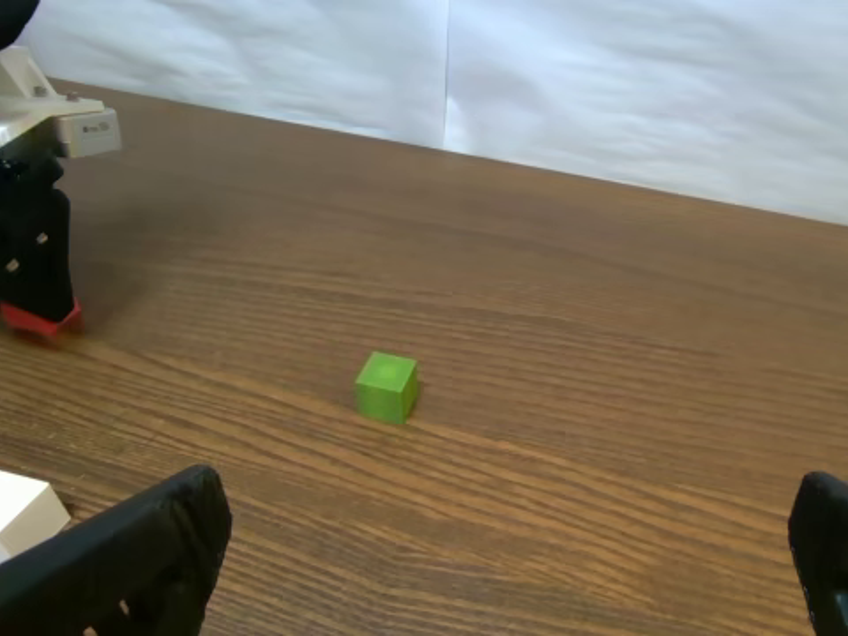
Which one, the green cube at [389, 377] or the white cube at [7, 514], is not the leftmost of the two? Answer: the green cube
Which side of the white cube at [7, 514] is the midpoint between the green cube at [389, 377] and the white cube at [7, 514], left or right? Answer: right
